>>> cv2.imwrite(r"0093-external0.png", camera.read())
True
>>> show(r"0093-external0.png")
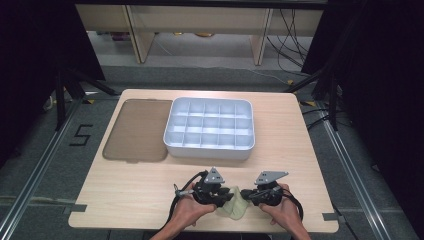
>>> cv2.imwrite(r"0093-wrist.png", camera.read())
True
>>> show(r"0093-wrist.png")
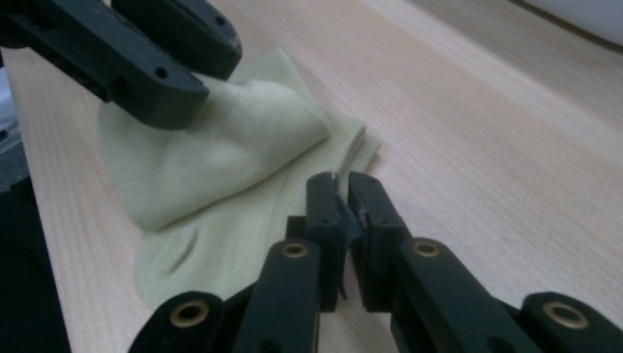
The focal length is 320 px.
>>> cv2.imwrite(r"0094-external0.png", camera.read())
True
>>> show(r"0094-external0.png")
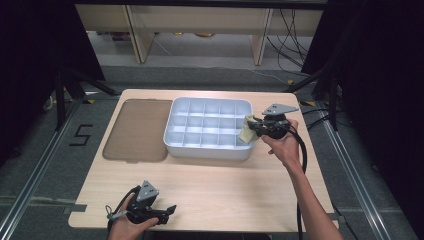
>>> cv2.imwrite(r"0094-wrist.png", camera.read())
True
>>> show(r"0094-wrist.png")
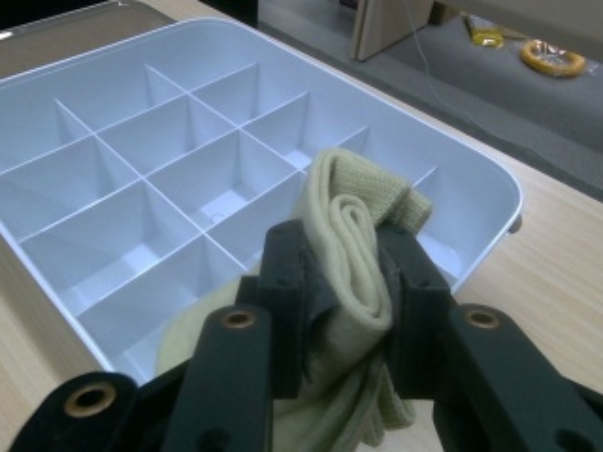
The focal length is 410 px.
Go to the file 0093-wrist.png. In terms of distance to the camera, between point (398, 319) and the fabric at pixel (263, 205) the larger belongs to the fabric at pixel (263, 205).
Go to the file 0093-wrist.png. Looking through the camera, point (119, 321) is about 11.7 cm away.
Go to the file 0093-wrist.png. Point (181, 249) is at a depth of 10.5 cm.
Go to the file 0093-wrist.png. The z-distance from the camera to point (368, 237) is 7.0 cm.
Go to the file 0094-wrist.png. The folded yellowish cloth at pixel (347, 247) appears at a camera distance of 8.9 cm.
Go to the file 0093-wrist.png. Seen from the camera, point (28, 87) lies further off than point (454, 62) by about 4.5 cm.
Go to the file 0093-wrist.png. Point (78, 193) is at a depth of 14.8 cm.
